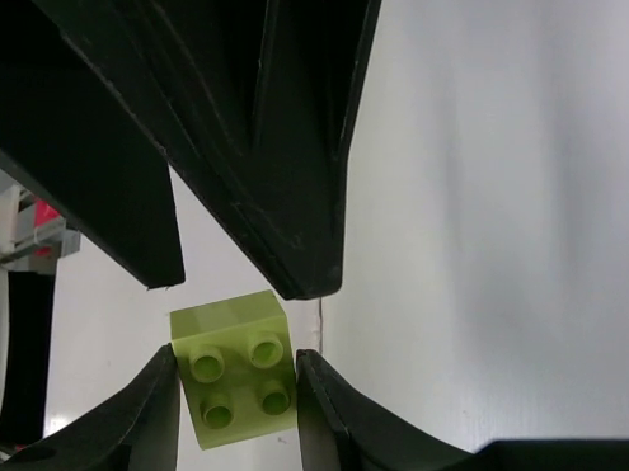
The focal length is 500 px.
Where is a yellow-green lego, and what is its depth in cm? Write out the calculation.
Position in the image: (230, 344)
Endpoints: (222, 302), (254, 436)
Size in pixels = sqrt((254 - 222)^2 + (436 - 302)^2) = 138 px
Physical size ≈ 4.0 cm
Depth = focal length * physical size / size in pixels = 500 * 4.0 / 138 = 14.5 cm
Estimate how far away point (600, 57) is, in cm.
29.6
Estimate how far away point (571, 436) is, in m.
0.28
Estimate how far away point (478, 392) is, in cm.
32.7
